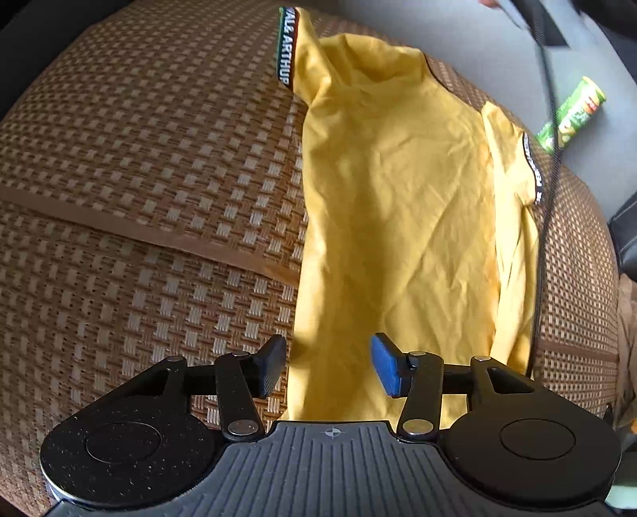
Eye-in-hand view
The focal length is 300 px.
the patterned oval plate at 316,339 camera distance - not in the image
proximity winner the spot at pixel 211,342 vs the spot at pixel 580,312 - the spot at pixel 211,342
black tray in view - no
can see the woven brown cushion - yes
